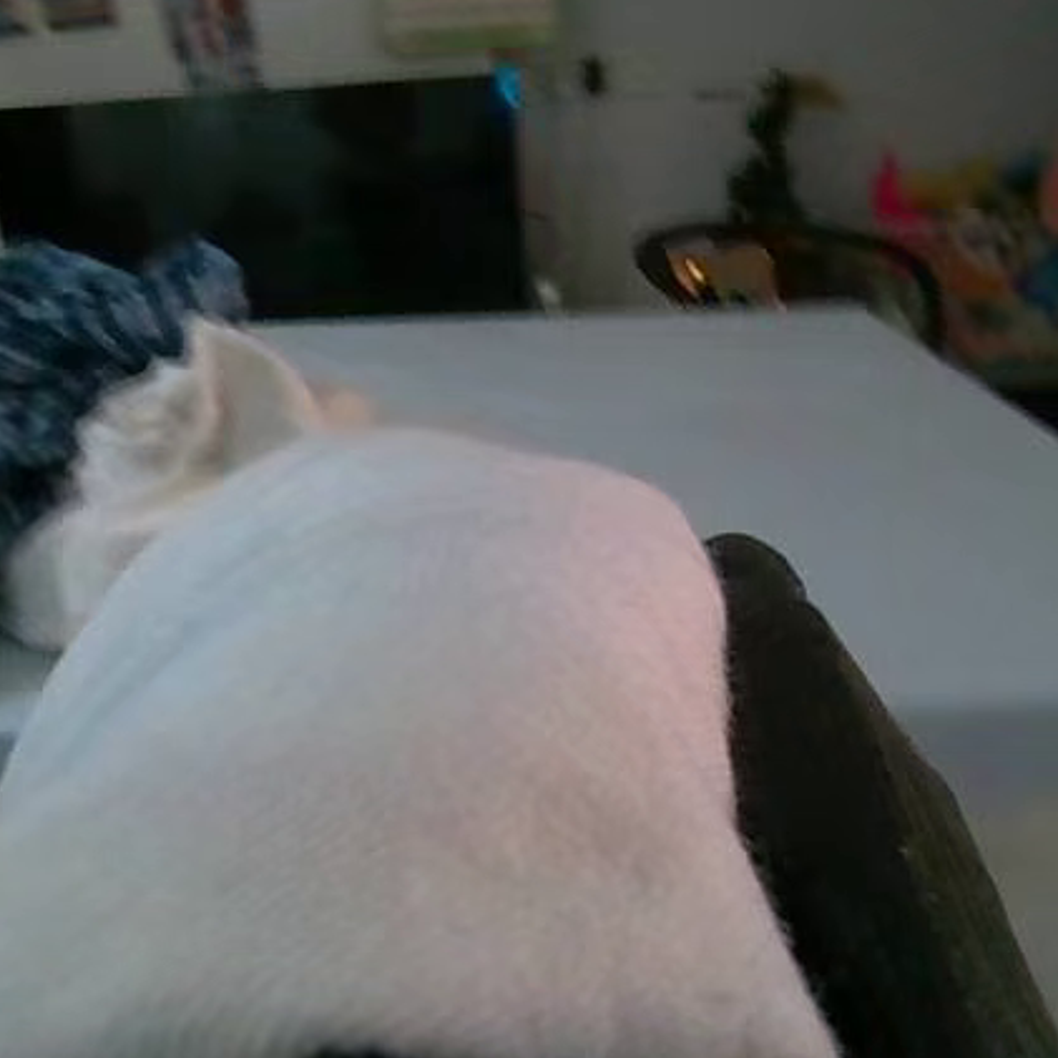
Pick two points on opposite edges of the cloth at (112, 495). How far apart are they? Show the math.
True span ≈ 15.1 cm
Edge pixels: (7, 574), (287, 365)
Apparent span = √((287 - 7)² + (574 - 365)²) = 349 px
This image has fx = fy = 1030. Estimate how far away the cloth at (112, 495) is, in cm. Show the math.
Distance from the camera = focal length × true span / apparent span = 1030 × 15.1 / 349 = 44.6 cm
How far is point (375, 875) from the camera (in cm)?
7.1
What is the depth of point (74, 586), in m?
0.423
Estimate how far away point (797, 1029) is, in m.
0.069
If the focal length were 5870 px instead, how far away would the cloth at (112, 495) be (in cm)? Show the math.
Distance from the camera = focal length × true span / apparent span = 5870 × 15.1 / 349 = 254.0 cm
